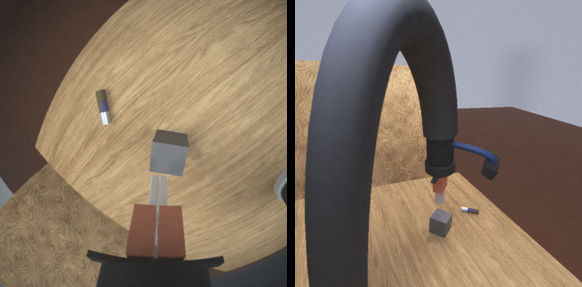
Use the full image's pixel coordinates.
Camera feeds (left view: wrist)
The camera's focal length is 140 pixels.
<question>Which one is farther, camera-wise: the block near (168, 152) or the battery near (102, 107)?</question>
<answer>The battery is the more distant one.</answer>
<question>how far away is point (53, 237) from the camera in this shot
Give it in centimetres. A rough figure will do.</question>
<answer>Somewhere near 36 cm.</answer>
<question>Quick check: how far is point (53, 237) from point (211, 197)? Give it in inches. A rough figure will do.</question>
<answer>Straight line: 21 in.</answer>
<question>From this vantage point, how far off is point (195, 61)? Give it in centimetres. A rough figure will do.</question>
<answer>Somewhere near 15 cm.</answer>
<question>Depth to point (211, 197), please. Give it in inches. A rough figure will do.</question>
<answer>Roughly 9 in.</answer>
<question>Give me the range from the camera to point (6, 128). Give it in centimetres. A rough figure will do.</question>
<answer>Roughly 149 cm.</answer>
